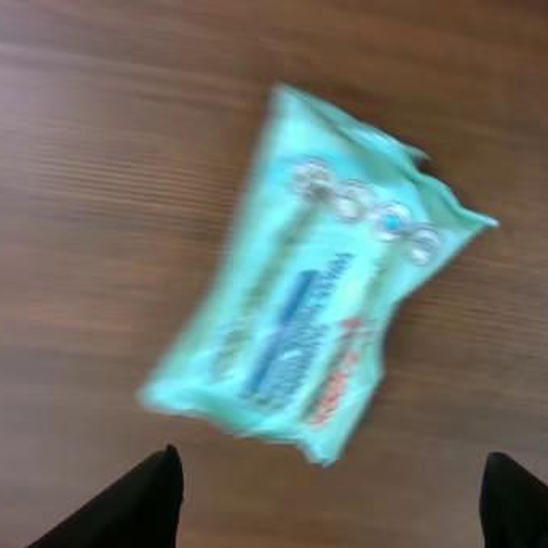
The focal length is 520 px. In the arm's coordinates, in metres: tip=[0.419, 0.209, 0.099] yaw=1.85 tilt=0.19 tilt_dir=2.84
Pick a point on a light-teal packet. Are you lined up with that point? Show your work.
Light-teal packet: pixel (352, 224)
Spot straight below the gripper: (305, 316)
Error right in the image ~ 0.015 m
Error up in the image ~ 0.032 m
Image right, in the arm's axes = (cos(yaw), sin(yaw)) = (cos(1.85), sin(1.85)) = (-0.276, 0.961)
Image up, in the arm's axes = (-sin(yaw), cos(yaw)) = (-0.961, -0.276)
Move = error right * image right + error up * image up = 0.015 * (-0.276, 0.961) + 0.032 * (-0.961, -0.276) = (-0.035, 0.006) m
New position = tip + move = (0.419, 0.209) + (-0.035, 0.006) = (0.384, 0.215) m
Length of the move = sqrt((-0.035)**2 + 0.006**2) = 0.036 m
Lined up (within 0.02 m)? 0.036 >= 0.02, so no
